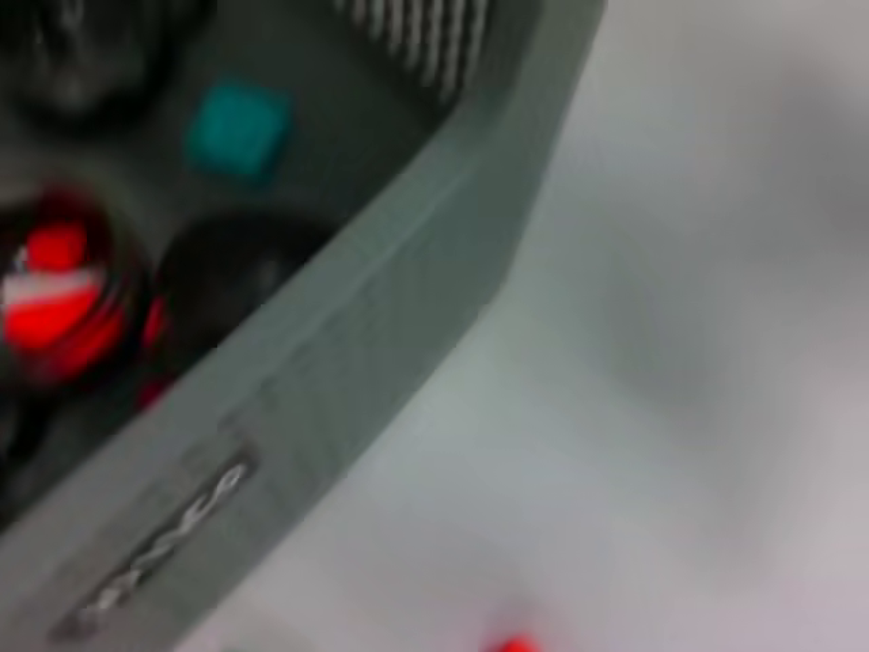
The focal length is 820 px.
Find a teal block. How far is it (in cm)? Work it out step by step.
Location: (236, 128)
Edge pixels: (196, 116), (284, 144)
Size in the image = sqrt((284 - 196)^2 + (144 - 116)^2) = 92 px
True size ≈ 4.0 cm
Depth = focal length * true size / size in the image = 820 * 4.0 / 92 = 35.7 cm
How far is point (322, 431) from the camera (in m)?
0.243
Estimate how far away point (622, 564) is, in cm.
31.1
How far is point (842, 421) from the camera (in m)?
0.336
